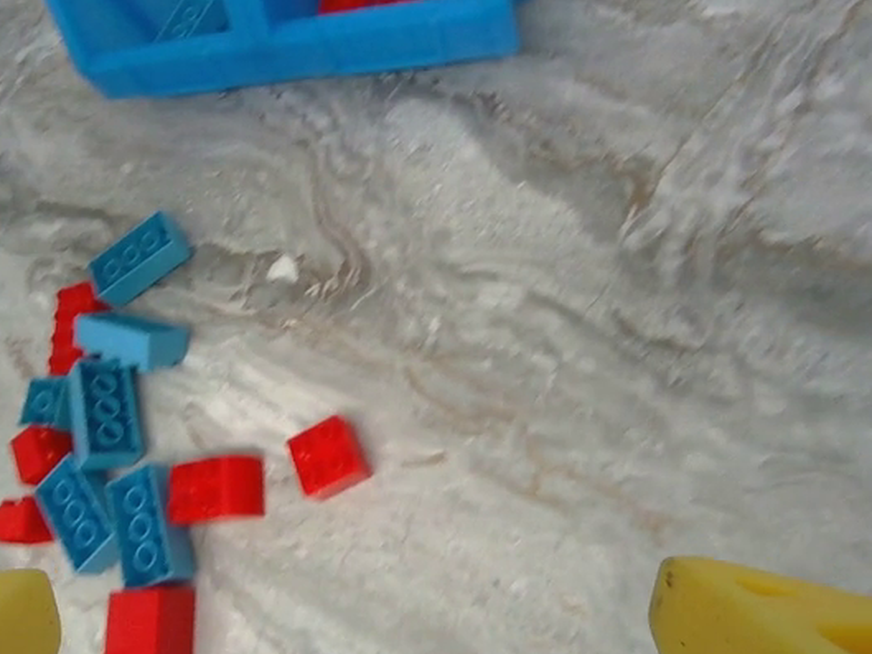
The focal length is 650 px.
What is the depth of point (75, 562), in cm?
35.0
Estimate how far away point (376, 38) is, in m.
0.36
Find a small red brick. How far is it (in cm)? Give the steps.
Pixel: (328, 455)
Edges: (314, 425), (342, 490)
Size in pixels = sqrt((342 - 314)**2 + (490 - 425)**2) = 71 px
Actual size ~ 3.5 cm
Distance = focal length * actual size / size in pixels = 650 * 3.5 / 71 = 32.0 cm
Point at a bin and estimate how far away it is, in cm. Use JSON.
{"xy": [295, 53], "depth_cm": 38.6}
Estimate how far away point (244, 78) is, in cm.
42.1
